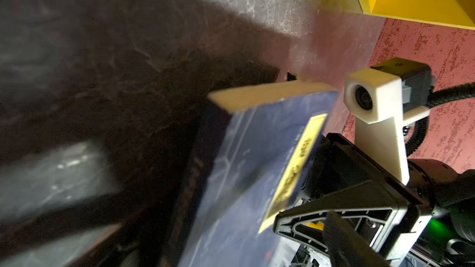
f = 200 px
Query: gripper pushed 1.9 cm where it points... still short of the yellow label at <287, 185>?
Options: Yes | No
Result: Yes
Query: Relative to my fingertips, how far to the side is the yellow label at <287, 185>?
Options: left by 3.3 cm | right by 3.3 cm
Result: right by 3.3 cm
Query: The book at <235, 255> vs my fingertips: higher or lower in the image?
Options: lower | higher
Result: lower
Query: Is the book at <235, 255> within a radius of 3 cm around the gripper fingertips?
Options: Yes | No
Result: No
